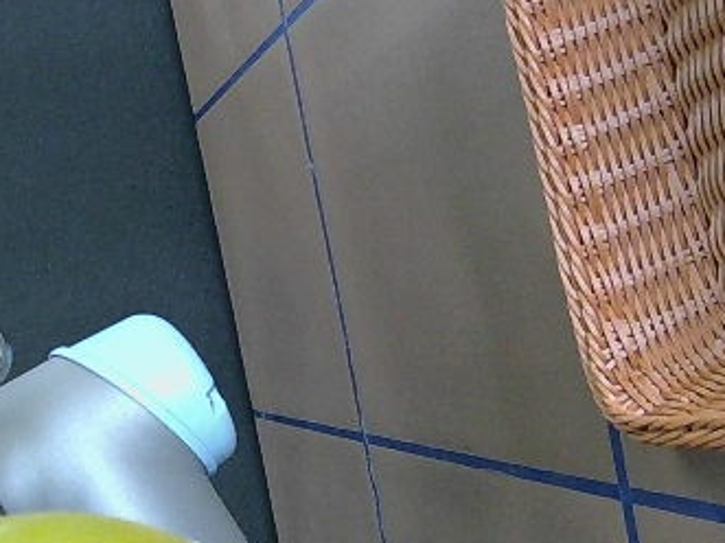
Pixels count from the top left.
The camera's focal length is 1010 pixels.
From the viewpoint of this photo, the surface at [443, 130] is 72.5 cm away.
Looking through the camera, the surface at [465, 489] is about 79.0 cm away.
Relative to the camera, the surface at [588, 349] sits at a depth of 49.0 cm.
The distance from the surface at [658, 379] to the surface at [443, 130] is 29.9 cm.
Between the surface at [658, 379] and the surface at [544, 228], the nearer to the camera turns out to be the surface at [658, 379].
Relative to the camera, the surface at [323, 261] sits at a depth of 99.6 cm.
